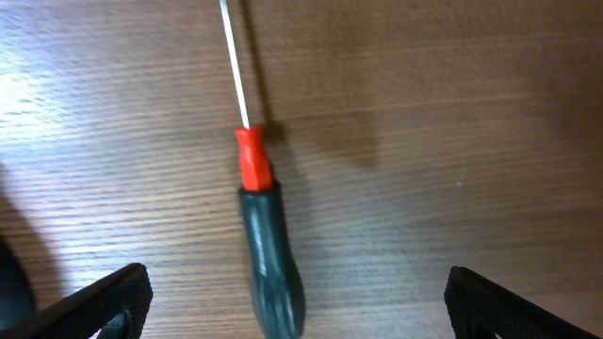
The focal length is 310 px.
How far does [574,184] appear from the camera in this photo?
142 mm

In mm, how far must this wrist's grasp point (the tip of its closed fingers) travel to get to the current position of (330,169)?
53

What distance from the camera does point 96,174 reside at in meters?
0.127

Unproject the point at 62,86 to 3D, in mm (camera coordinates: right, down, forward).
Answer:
(-91, -32, 116)

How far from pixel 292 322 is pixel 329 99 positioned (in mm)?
97

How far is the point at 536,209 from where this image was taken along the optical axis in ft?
0.476

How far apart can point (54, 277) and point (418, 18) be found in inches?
7.63

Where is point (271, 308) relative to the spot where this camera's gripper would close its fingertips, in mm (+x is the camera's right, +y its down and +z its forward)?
(-11, 25, 35)

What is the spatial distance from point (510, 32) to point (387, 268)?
11.5 centimetres

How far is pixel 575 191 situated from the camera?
144 millimetres

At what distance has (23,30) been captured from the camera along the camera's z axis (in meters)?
0.110

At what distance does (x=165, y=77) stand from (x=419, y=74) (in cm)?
10.1

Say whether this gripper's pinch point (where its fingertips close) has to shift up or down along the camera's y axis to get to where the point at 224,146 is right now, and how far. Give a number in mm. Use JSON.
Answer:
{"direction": "up", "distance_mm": 44}

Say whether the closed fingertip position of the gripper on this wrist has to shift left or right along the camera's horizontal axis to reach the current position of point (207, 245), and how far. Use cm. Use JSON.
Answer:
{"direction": "left", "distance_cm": 4.1}

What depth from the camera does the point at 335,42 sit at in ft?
0.388

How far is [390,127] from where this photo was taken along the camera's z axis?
0.129 m

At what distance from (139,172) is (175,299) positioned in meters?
0.065

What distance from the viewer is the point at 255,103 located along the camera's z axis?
0.403ft

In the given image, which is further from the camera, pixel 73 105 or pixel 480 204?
pixel 480 204

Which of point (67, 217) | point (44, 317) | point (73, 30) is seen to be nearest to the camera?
point (44, 317)

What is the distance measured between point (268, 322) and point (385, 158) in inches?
3.47

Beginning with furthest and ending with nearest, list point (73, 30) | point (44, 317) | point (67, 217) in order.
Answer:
point (67, 217)
point (73, 30)
point (44, 317)

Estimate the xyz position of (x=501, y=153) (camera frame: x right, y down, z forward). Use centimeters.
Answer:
(9.1, -0.6, 13.6)

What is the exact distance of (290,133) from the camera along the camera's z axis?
0.127 m

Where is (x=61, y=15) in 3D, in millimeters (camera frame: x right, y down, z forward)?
(-86, -55, 110)

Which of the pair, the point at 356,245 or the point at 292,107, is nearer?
the point at 292,107

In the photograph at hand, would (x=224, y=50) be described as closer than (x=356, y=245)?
Yes
